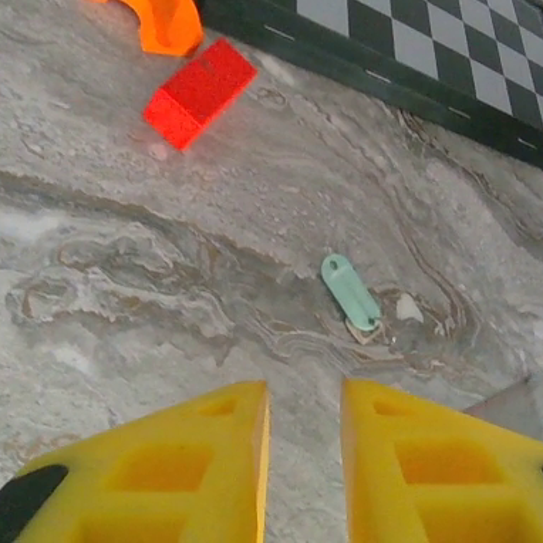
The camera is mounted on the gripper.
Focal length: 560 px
Would you be wrong to say the checkerboard at x=388, y=3 is in neither the centre nor the left of the picture?
Answer:
no
Cutting the photo along a vertical line between the red block at x=199, y=93 and the key at x=350, y=292, which half, left or right, would the red block at x=199, y=93 end up in?
Answer:
left
If a scanner read this picture from top to bottom, which of the key at x=350, y=292 or the red block at x=199, y=93 would get scanned first?
Answer:
the red block
After a horizontal flip of the picture, which one should I tell a viewer is the leftmost, the key at x=350, y=292 or the red block at x=199, y=93?
Answer:
the key
